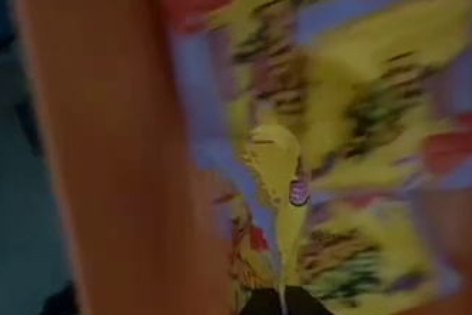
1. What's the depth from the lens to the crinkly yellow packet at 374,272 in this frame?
7.5 inches
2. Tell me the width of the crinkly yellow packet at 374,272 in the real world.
2.1 inches
